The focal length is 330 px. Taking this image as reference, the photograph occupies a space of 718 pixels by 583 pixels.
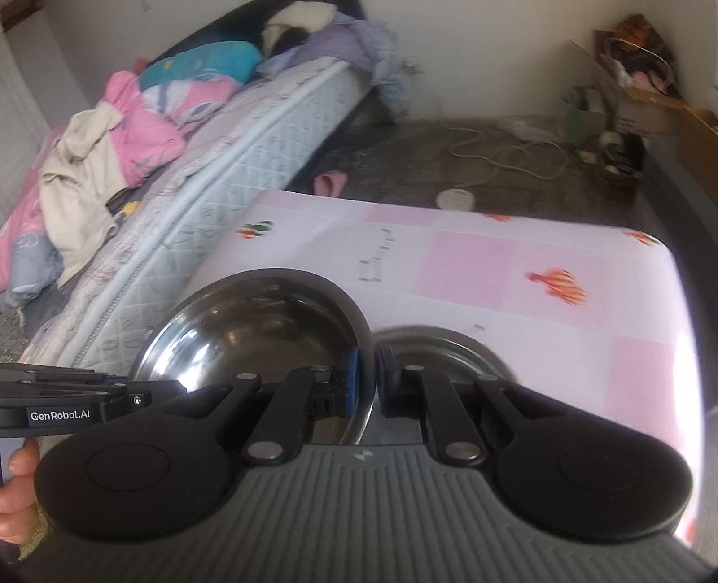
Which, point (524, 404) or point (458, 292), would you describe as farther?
point (458, 292)

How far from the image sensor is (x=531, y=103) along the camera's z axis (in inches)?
49.75

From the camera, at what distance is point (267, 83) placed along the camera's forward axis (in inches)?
41.25

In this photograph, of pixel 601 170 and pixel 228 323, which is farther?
pixel 601 170

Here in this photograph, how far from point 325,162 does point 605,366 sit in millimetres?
1392

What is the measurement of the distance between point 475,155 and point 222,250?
112.8 centimetres

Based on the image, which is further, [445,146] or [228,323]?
[445,146]

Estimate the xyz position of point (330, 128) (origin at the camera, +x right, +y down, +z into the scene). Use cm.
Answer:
(-12.1, -53.1, 113.7)

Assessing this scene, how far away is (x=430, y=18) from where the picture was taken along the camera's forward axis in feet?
3.762

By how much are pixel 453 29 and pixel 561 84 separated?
1.760 feet

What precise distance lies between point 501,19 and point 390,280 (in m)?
1.386

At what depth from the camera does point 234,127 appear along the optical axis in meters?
0.773

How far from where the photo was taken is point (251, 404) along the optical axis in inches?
3.16

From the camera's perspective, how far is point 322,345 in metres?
0.180

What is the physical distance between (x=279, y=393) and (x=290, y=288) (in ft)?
0.356

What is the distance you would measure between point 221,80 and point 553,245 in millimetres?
1278

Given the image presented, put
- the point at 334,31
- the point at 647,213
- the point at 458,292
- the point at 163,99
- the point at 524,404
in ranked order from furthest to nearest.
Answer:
the point at 334,31 > the point at 163,99 > the point at 647,213 > the point at 458,292 > the point at 524,404

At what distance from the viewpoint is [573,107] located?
3.177 feet

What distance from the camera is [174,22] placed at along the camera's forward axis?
1.439m

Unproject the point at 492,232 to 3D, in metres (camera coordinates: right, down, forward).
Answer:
(0.143, -0.048, 0.358)

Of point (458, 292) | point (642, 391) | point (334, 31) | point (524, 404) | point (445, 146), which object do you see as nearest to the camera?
point (524, 404)

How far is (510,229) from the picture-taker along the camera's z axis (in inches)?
13.89

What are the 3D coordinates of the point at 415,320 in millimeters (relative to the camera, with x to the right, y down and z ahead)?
(48, 43, 312)
